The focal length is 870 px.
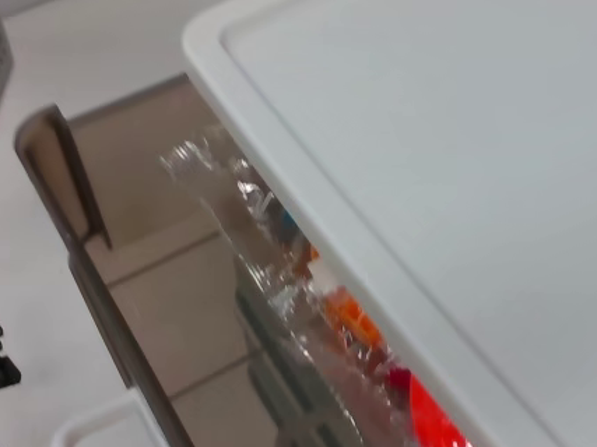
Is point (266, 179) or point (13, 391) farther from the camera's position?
point (13, 391)

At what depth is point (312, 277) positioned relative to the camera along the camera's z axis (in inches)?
12.79

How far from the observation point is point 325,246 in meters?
0.278

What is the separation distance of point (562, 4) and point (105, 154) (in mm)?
186

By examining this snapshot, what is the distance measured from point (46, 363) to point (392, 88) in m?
0.346

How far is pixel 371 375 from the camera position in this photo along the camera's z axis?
1.005 feet

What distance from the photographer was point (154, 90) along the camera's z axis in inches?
13.43

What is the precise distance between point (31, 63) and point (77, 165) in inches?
17.54

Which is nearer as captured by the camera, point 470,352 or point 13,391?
point 470,352

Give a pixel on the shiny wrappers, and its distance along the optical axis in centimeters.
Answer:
(392, 389), 30.2 centimeters

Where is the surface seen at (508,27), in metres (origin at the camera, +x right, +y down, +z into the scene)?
(0.078, -0.074, 0.335)

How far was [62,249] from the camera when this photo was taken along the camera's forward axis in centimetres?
61.9

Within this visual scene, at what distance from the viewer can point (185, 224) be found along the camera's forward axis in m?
0.365

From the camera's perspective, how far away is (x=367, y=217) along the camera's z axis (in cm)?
27.9

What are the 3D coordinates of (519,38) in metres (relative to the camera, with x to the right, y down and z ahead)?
(0.081, -0.068, 0.331)

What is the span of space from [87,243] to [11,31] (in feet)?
1.550

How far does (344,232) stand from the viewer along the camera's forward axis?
10.83 inches

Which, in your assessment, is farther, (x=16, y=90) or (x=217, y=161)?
(x=16, y=90)
